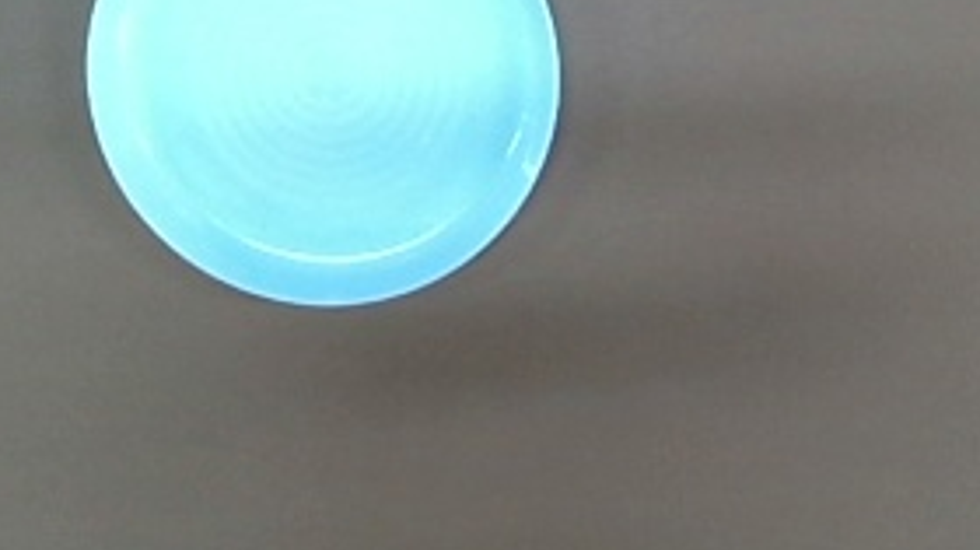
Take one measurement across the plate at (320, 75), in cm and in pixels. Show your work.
True span ≈ 18.5 cm
Edges: (89, 71), (558, 71)
Apparent span = 558 - 89 = 469 px
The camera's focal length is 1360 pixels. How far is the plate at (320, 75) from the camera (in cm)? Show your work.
Distance = focal length × true span / apparent span = 1360 × 18.5 / 469 = 53.6 cm
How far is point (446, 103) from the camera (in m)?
0.55
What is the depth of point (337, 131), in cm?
55.1
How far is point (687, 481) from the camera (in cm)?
59.0
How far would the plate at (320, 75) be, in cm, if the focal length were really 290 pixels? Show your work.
Distance = focal length × true span / apparent span = 290 × 18.5 / 469 = 11.4 cm
